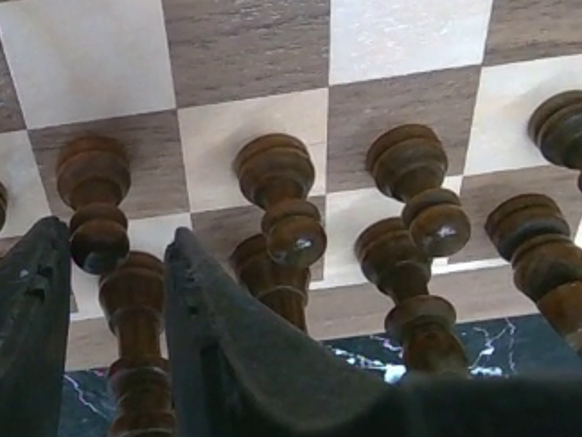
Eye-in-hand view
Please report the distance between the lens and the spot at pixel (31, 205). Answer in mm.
Approximately 164 millimetres.
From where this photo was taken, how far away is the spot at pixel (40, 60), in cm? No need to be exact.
Approximately 14 centimetres.
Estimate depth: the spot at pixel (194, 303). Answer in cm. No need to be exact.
Approximately 10 centimetres.
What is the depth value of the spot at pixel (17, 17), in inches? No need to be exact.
Approximately 5 inches.
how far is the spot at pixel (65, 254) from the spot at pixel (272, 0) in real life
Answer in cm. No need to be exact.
Approximately 6 centimetres.
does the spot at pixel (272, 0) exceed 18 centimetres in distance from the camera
No.
